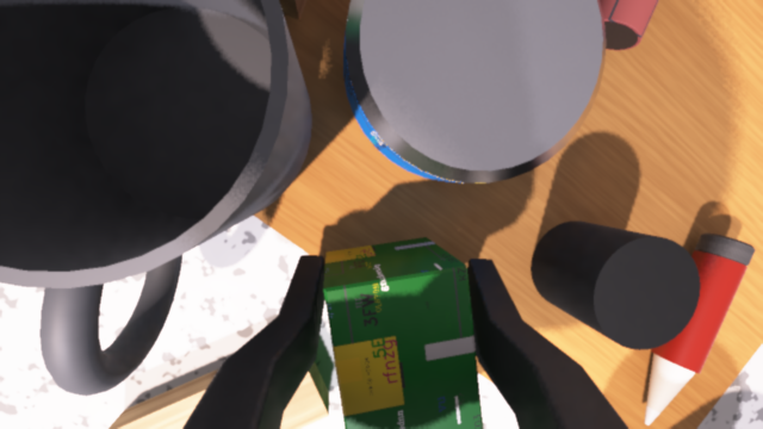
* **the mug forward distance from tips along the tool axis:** 2.0 cm.
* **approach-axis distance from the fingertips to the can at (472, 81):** 1.3 cm.
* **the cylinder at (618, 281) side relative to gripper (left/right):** Right.
